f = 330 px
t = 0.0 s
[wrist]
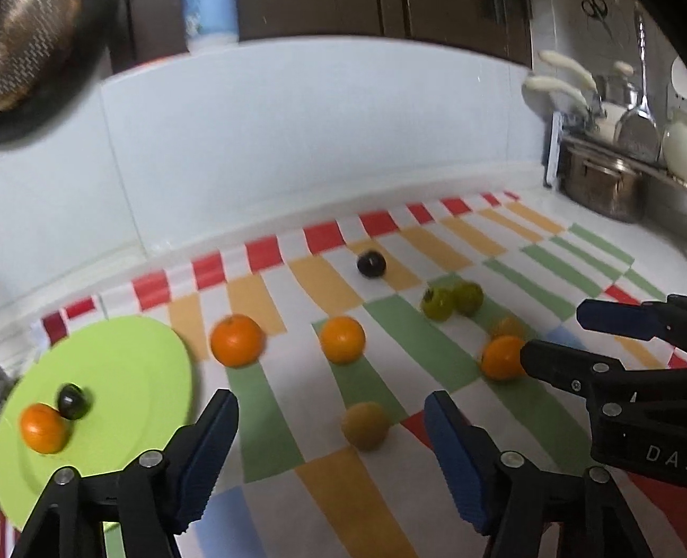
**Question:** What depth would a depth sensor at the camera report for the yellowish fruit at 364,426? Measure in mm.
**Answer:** 163

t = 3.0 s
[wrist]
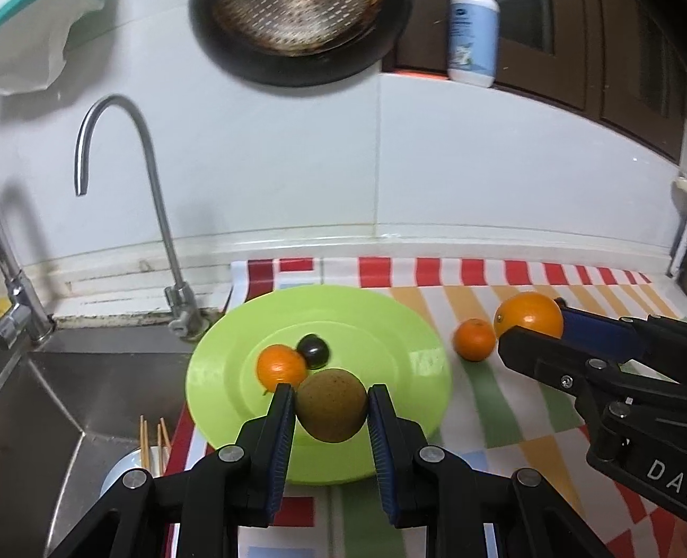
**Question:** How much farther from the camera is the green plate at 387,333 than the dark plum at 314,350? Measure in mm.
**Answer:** 39

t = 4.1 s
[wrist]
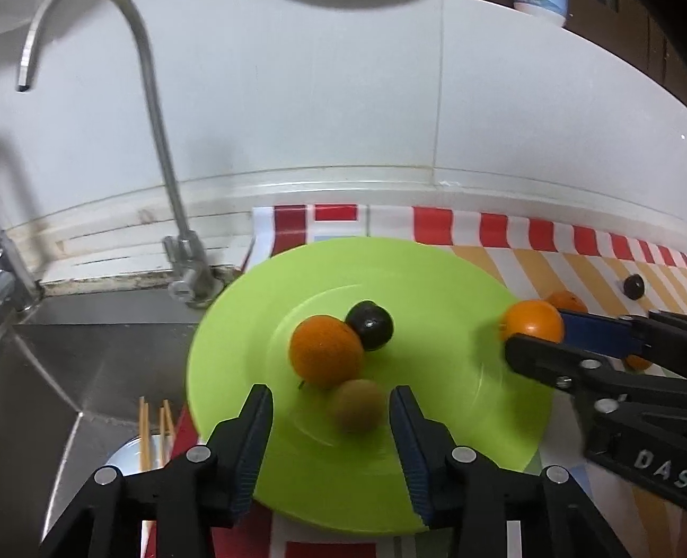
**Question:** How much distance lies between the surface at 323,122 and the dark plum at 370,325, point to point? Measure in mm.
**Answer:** 199

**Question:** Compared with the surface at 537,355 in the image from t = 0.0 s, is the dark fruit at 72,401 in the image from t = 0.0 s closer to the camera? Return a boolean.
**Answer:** false

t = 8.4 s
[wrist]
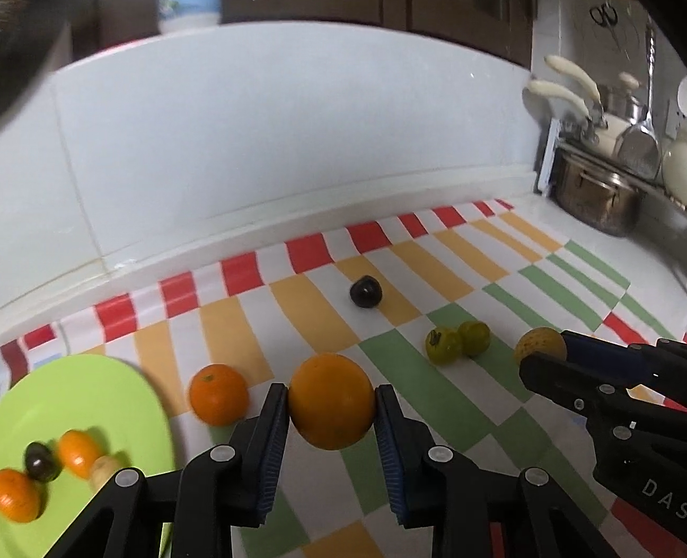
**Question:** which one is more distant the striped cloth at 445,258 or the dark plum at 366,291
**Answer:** striped cloth

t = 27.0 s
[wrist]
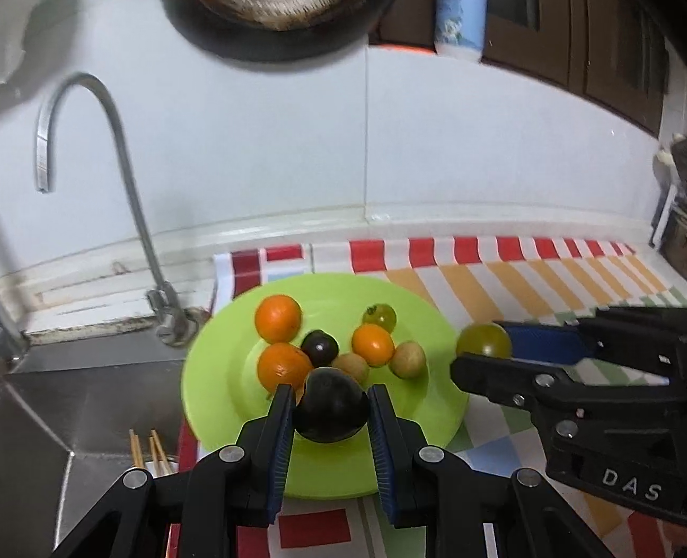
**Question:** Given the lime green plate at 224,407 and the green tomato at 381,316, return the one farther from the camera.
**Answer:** green tomato

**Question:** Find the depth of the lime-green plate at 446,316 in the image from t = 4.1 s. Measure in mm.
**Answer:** 217

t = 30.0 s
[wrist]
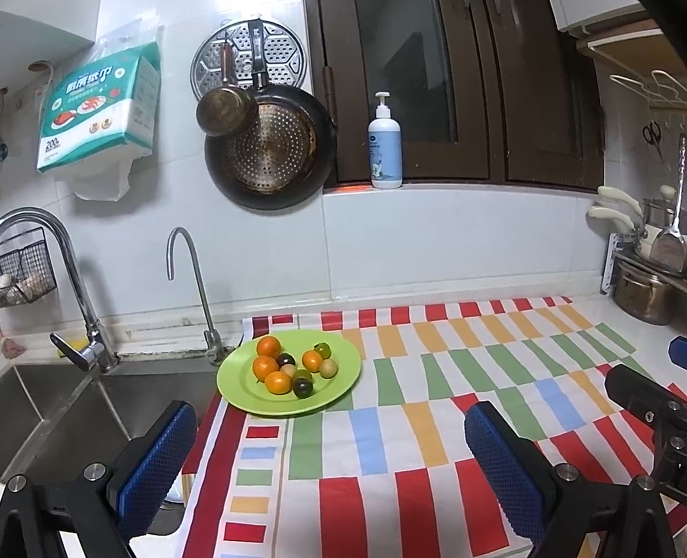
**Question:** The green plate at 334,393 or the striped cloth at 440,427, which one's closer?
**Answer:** striped cloth

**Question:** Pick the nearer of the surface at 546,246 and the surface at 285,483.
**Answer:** surface at 285,483

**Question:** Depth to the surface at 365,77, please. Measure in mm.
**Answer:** 566

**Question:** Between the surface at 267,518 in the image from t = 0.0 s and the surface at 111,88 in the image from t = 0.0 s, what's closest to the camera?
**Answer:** surface at 267,518 in the image from t = 0.0 s

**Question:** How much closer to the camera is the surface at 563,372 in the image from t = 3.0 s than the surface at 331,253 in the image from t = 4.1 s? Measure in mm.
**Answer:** 162

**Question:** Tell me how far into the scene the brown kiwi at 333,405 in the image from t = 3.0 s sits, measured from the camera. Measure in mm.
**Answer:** 106

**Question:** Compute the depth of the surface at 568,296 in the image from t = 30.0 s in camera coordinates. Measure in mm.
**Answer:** 664

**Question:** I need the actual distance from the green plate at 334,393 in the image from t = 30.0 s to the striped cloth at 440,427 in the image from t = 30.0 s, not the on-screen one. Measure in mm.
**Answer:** 145

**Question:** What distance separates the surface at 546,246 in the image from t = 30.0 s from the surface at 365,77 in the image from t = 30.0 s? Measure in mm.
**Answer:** 537

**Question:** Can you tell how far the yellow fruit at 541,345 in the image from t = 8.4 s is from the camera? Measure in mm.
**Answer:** 140

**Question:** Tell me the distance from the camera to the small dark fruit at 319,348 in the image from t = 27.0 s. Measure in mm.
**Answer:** 239

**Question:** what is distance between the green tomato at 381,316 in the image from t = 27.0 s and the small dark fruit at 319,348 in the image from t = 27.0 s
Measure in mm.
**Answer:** 60

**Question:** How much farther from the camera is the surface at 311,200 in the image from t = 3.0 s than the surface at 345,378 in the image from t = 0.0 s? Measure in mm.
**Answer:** 162

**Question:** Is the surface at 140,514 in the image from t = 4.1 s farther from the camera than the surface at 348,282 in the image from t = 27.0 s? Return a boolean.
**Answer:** false

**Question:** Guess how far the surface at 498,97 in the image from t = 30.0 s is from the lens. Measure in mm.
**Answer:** 589

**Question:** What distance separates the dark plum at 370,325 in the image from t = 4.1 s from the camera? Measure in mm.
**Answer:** 186

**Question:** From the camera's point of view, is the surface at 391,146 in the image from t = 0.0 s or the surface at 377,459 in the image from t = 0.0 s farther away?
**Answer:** surface at 391,146 in the image from t = 0.0 s

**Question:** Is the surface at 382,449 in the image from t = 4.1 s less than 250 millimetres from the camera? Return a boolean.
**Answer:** true

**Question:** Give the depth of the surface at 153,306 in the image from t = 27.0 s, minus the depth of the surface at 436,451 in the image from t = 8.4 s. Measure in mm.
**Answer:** 174

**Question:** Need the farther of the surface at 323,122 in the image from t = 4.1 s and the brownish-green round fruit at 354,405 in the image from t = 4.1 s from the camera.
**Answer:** surface at 323,122 in the image from t = 4.1 s

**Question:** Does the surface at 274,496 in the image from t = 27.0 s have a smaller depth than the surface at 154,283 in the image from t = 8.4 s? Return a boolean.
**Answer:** true

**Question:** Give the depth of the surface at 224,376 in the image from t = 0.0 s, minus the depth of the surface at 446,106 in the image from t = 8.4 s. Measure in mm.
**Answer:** -153

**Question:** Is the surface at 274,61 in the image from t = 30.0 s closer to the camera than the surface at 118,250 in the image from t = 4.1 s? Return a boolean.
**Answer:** false

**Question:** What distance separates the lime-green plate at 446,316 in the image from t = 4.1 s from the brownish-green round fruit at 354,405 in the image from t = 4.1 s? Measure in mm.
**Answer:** 107

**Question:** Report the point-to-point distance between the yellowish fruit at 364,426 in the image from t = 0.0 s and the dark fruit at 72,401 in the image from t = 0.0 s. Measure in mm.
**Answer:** 219

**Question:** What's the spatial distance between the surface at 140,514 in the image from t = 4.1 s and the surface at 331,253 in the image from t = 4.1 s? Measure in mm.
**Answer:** 223

